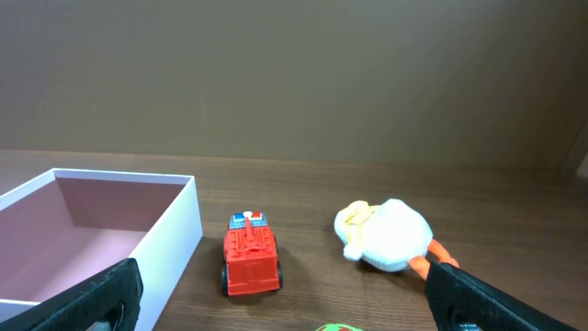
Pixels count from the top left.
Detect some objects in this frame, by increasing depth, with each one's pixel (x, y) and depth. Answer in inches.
- red toy truck: [251, 265]; 11.0 in
- white plush toy: [391, 236]; 12.4 in
- white box: [60, 228]; 15.1 in

